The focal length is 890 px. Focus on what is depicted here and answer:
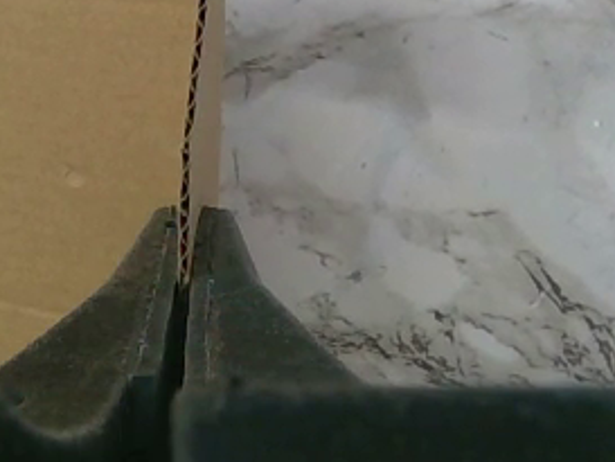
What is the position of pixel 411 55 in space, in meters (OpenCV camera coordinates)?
(0.034, -0.057, 0.287)

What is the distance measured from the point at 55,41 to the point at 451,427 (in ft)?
0.46

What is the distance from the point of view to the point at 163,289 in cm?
10.5

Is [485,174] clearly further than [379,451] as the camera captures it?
Yes

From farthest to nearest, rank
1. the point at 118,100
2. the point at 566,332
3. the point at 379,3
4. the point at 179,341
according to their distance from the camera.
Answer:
the point at 379,3 → the point at 566,332 → the point at 118,100 → the point at 179,341

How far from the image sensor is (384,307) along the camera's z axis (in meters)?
0.27

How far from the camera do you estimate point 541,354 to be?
25.4 cm

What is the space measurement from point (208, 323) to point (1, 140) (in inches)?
3.49

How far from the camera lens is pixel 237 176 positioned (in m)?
0.30

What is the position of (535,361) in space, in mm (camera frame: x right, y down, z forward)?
(62, 35, 254)

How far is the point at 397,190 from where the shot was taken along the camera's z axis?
278mm

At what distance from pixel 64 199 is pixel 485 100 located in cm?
15.4

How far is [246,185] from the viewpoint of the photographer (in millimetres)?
294

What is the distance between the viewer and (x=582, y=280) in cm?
25.5

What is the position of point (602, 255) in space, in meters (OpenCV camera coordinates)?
(0.081, 0.006, 0.255)

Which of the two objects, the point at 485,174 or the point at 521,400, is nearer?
the point at 521,400

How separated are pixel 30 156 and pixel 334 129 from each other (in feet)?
0.46

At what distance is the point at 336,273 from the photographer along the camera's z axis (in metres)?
0.28

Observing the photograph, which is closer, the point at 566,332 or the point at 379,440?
the point at 379,440

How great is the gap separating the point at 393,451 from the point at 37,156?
0.14 meters

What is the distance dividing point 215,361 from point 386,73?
0.706 feet

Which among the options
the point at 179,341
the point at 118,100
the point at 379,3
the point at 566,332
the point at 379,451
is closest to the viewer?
the point at 379,451

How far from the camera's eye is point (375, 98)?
0.942 ft
